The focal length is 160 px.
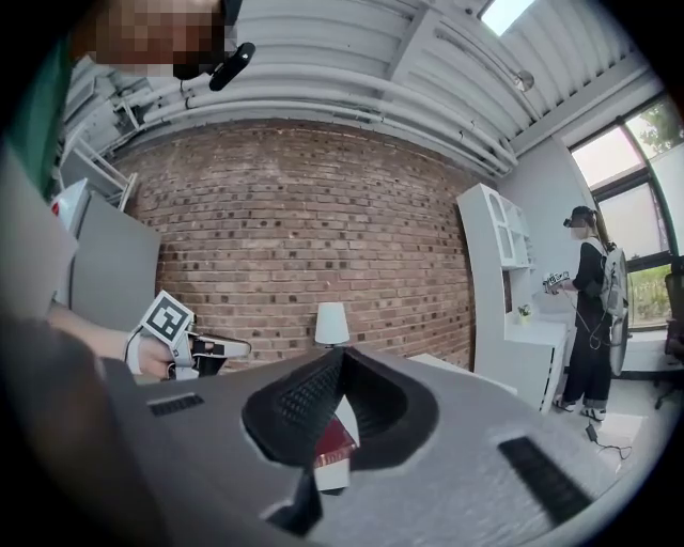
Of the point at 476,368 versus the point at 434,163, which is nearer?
the point at 476,368

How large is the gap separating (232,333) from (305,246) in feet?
1.987

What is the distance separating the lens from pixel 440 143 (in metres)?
1.206

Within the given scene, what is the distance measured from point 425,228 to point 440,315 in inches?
25.10

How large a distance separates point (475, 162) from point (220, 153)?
259.6 cm

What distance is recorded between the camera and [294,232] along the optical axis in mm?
859

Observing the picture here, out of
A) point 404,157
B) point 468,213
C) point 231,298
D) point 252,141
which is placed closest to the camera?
point 231,298

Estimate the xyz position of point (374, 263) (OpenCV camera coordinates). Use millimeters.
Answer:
(172, -25, 943)

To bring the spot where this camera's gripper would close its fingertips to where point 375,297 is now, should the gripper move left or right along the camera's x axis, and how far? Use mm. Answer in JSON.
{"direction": "right", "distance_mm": 181}

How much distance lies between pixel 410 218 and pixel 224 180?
4.166ft

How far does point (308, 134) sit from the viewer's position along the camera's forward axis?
1.002m

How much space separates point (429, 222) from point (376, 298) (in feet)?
2.340

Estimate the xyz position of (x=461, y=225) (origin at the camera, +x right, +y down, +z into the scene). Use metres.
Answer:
(1.010, -0.364, 1.208)

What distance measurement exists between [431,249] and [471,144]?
4.174 feet

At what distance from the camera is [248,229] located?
0.798 metres

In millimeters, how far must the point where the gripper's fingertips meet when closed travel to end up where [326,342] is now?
605

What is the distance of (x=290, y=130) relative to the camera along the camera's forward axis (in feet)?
3.190

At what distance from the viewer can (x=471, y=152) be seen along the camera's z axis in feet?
4.251

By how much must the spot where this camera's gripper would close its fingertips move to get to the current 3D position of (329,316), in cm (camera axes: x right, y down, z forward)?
(-6.2, 16.3, 57.8)

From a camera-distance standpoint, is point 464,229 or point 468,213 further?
point 464,229

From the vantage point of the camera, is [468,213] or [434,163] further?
[434,163]

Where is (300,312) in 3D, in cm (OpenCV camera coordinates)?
(-23.1, 23.3, 79.8)

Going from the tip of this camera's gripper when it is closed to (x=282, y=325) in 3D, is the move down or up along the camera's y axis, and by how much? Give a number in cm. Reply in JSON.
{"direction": "down", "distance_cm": 24.3}

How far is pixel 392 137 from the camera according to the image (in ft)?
3.978

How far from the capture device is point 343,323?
0.696 metres

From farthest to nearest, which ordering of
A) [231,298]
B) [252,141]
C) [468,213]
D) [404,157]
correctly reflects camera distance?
[404,157]
[468,213]
[252,141]
[231,298]

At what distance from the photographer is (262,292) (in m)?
0.768
